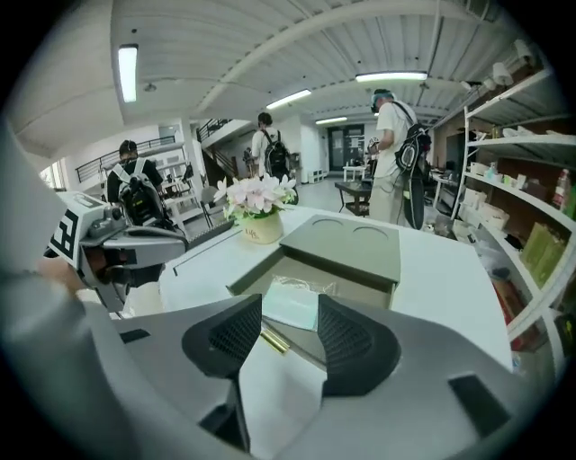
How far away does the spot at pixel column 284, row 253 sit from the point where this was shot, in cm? About 31.3 cm
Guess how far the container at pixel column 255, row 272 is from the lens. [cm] About 25.0 cm
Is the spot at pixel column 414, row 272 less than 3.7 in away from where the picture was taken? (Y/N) N
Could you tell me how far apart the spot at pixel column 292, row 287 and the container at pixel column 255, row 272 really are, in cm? About 7.5 cm
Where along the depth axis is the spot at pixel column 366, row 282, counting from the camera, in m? About 0.216 m
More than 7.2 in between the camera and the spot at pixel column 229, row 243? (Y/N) Y
